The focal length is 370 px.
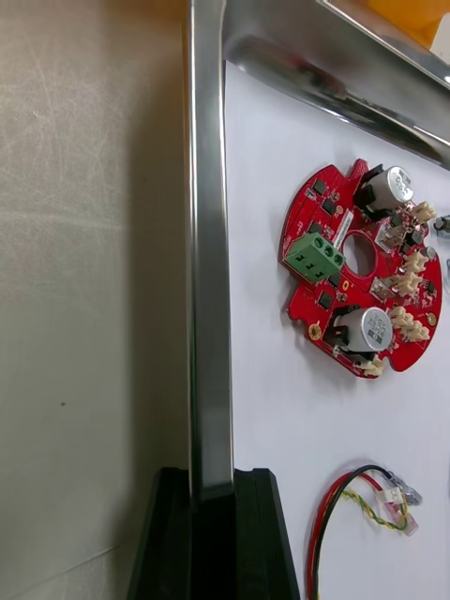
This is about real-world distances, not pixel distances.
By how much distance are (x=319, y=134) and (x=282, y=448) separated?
0.454 feet

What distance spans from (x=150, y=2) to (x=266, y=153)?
0.215 ft

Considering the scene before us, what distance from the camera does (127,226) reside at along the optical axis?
0.115 metres

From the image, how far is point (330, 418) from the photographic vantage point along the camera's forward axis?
0.158m

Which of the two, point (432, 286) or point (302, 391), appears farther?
point (432, 286)

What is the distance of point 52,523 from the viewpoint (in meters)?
0.096

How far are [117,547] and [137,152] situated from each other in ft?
0.390

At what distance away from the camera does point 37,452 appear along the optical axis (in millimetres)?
95

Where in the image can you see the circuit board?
(361, 272)

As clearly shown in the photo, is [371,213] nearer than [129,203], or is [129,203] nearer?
[129,203]

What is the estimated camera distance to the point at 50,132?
0.343 feet

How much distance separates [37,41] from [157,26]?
43mm

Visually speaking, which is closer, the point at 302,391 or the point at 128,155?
the point at 128,155

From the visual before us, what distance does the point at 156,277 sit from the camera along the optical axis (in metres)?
0.118

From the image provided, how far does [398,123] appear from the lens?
18.9 centimetres

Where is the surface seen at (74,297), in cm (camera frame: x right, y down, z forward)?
(-4.0, -0.1, 10.4)

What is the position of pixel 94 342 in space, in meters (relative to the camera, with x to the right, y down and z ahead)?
(-0.035, 0.012, 0.106)

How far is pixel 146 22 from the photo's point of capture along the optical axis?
0.408 ft
